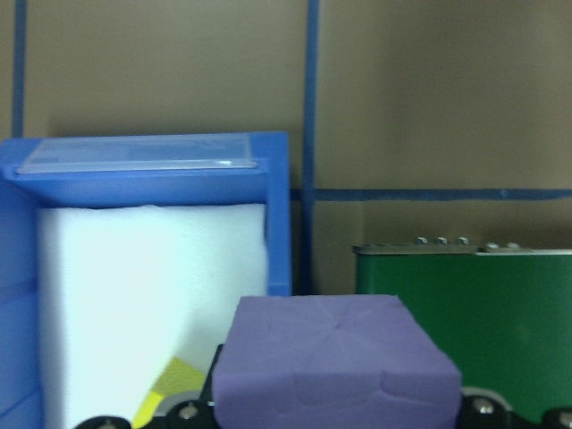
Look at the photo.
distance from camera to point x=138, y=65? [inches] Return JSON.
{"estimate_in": 13.2}
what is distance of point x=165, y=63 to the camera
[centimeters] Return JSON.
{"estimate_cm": 33.4}
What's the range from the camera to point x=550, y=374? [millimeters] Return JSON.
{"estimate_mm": 277}
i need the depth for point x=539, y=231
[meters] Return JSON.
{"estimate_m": 0.347}
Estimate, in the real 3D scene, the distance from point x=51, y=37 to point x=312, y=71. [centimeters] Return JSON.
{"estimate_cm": 21.2}
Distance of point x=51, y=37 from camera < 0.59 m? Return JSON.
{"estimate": true}
